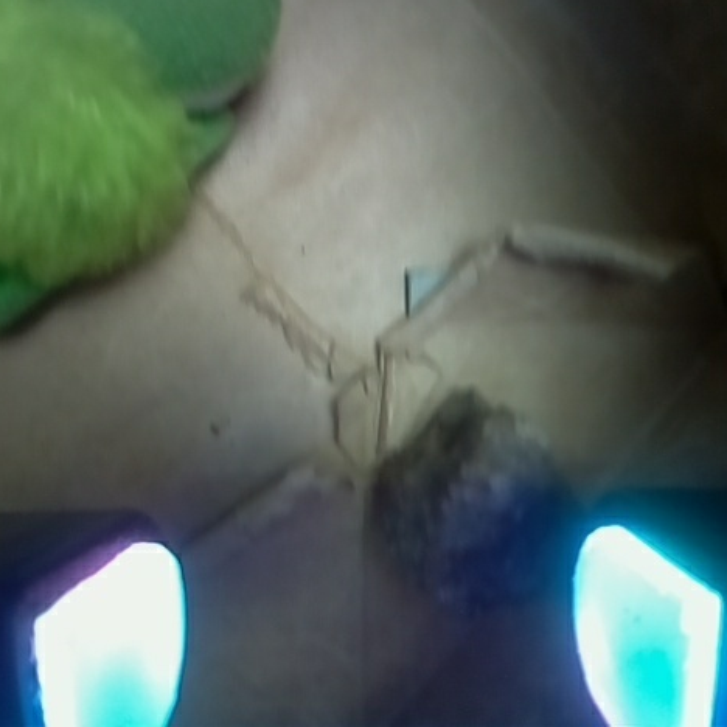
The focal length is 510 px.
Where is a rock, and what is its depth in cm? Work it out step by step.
Pixel: (471, 508)
Edge pixels: (411, 443), (550, 582)
Span in the image = sqrt((550 - 411)^2 + (582 - 443)^2) = 197 px
Actual span: about 3.5 cm
Distance from the camera = focal length * actual span / span in the image = 510 * 3.5 / 197 = 9.1 cm
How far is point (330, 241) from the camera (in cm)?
9.4
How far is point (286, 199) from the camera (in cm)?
9.1
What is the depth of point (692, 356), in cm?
10.2
